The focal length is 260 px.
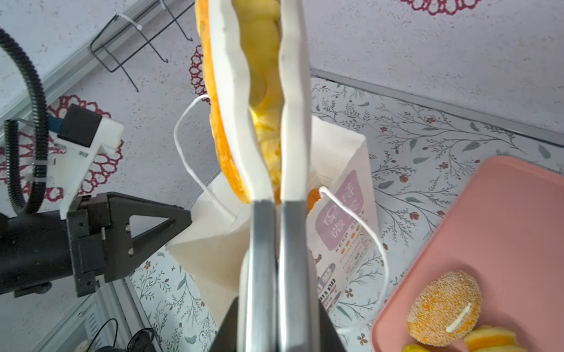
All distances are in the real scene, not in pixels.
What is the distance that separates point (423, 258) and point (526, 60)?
1.158 ft

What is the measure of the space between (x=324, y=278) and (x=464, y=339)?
0.665ft

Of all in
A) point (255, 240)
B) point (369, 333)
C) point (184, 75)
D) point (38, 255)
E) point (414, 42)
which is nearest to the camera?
point (255, 240)

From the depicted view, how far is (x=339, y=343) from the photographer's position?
7.3 cm

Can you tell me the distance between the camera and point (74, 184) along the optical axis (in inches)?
8.73

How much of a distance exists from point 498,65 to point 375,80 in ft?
0.873

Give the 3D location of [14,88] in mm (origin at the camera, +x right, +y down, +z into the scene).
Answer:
(-439, -135, 413)

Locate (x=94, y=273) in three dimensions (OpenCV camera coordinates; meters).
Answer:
(-0.151, 0.073, 0.210)

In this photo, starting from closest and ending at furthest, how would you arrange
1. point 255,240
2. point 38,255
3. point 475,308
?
point 255,240 → point 38,255 → point 475,308

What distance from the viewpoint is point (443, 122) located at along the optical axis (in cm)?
54.3

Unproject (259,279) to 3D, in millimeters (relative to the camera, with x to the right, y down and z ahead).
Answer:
(-6, 24, 65)

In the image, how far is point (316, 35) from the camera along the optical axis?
2.335 ft

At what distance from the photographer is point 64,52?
0.439 metres

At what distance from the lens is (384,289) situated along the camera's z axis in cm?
40.5

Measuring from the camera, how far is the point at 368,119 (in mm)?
616

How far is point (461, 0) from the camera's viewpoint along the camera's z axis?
42.7cm

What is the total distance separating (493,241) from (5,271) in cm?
56.8

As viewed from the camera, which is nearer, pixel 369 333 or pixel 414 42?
pixel 369 333

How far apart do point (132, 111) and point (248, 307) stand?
609mm

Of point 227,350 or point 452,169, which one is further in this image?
point 452,169

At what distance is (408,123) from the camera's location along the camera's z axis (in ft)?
1.869

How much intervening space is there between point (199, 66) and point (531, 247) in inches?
27.37

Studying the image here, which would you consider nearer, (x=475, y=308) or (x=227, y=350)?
(x=227, y=350)
